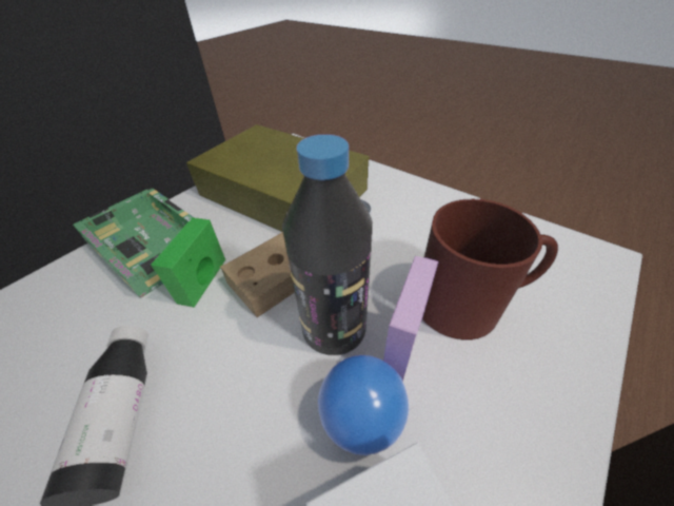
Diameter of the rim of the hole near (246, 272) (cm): 1.8
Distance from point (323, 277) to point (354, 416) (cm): 9.2
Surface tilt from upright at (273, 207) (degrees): 0
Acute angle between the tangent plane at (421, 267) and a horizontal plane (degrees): 0
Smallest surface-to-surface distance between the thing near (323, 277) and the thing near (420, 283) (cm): 2.8
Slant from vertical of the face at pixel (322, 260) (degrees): 1
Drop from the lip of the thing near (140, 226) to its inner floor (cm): 2.4
